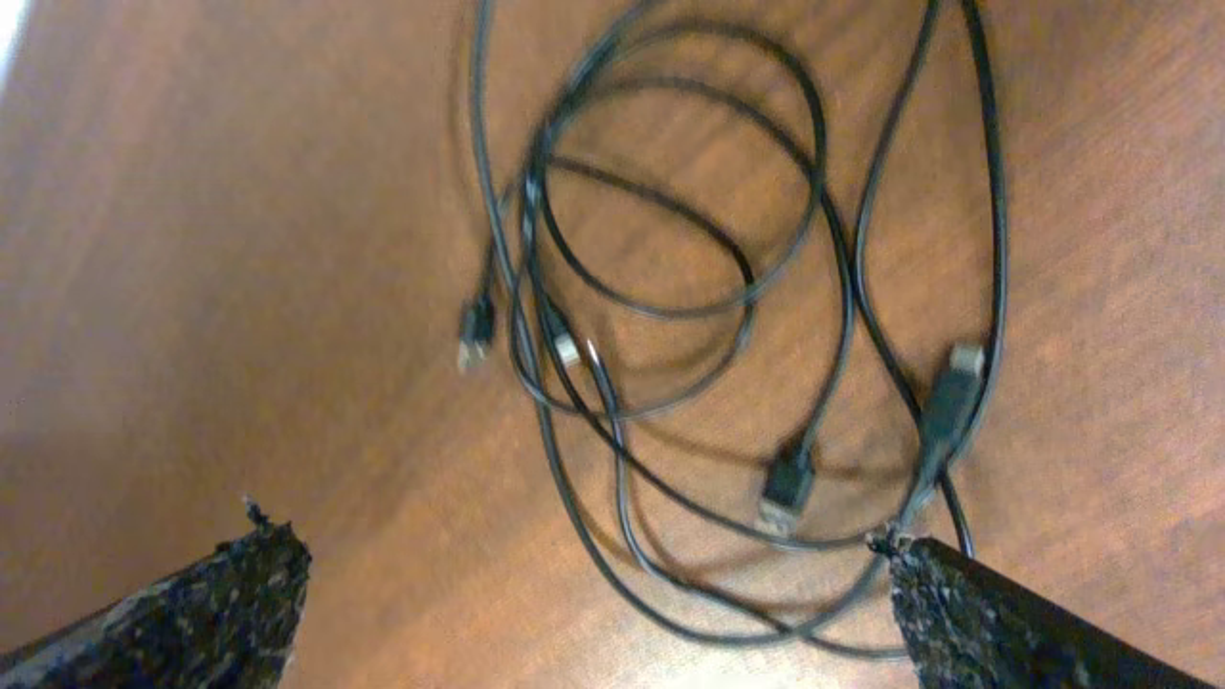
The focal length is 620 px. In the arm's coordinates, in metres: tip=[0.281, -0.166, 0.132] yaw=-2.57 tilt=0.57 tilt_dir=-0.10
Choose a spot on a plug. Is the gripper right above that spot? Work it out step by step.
Plug: pixel (789, 475)
Spot straight below the gripper: (788, 405)
Gap right in the image ≈ 0.003 m
Gap up in the image ≈ -0.023 m
Image right, in the arm's axes = (cos(yaw), sin(yaw)) = (cos(-2.57), sin(-2.57)) = (-0.841, -0.541)
Image up, in the arm's axes = (-sin(yaw), cos(yaw)) = (0.541, -0.841)
Move = gap right × image right + gap up × image up = 0.003 × (-0.841, -0.541) + (-0.023) × (0.541, -0.841) = (-0.015, 0.018) m
New position = tip + move = (0.281, -0.166) + (-0.015, 0.018) = (0.266, -0.148) m
Length of the move = √((-0.015)² + 0.018²) = 0.023 m
Lined up (within 0.02 m)? 0.023 ≥ 0.02, so no
